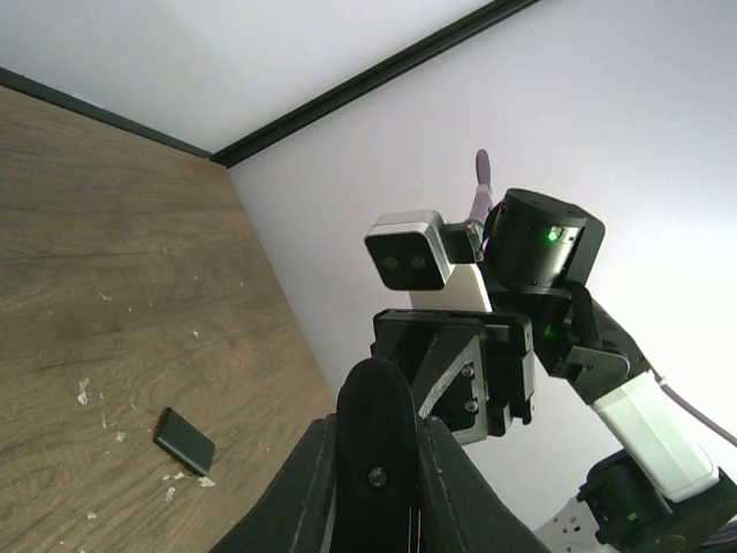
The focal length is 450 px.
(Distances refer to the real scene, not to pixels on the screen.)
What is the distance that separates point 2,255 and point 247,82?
0.456 meters

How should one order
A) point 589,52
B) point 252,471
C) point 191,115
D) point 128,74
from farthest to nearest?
point 589,52 > point 191,115 > point 128,74 > point 252,471

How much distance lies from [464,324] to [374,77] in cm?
69.8

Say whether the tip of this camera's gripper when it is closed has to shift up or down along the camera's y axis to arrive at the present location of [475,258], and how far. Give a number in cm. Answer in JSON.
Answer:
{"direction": "up", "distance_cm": 4.7}

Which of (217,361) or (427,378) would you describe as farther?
(217,361)

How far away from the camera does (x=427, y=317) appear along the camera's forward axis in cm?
26.9

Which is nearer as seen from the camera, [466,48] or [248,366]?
[248,366]

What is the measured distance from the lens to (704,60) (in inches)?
29.63

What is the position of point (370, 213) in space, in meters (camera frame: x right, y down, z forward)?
(-0.006, -0.126, 0.854)

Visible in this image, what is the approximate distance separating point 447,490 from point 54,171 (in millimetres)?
491

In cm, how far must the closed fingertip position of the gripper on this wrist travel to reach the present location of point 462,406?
16.0

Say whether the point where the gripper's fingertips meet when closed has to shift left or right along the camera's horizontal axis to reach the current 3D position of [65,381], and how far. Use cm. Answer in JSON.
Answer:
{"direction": "left", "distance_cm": 23.1}

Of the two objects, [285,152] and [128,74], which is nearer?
[128,74]

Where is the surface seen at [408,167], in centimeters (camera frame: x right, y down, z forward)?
(6.5, -21.0, 84.0)

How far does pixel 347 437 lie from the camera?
3.08 inches

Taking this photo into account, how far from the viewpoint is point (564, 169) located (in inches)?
31.43

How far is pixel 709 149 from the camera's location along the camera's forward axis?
759 mm

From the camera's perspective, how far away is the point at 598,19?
30.38 inches

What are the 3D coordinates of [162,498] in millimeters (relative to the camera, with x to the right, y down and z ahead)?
(-175, 181, 371)

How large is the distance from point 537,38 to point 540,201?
630 mm

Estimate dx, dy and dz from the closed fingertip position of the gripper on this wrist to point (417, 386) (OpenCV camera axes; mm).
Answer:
(20, 15, 118)

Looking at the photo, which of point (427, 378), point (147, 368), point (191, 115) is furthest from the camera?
point (191, 115)

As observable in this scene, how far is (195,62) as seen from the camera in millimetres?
579

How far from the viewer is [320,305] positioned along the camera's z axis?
876mm

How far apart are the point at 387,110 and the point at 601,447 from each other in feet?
2.392

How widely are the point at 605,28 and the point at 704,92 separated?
199 millimetres

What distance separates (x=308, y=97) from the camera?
817mm
